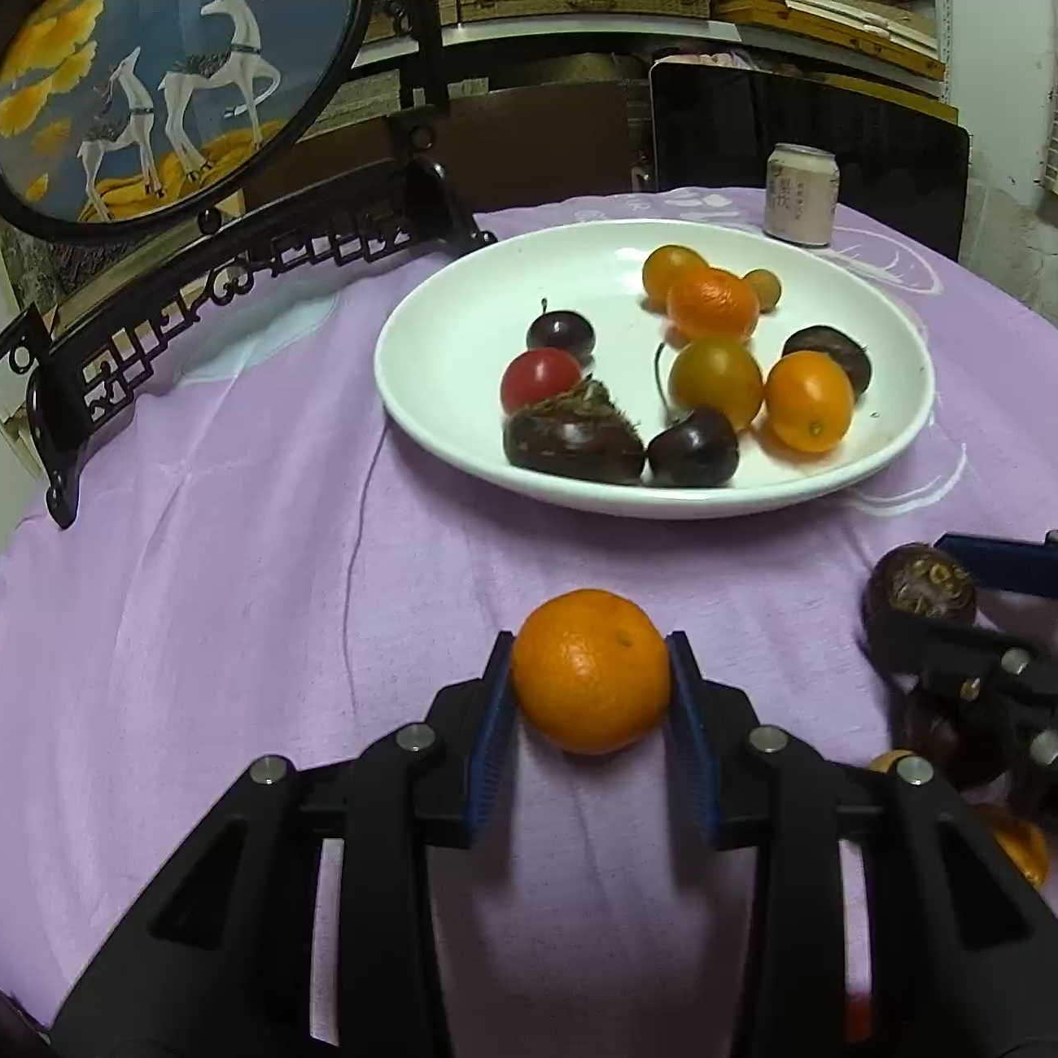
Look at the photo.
Prompt: Hey, how wide's the orange fruit in centimeters?
Response: around 3.5 cm

Prompt: At what distance from the camera does the orange fruit appear in centimeters?
Response: around 9.8 cm

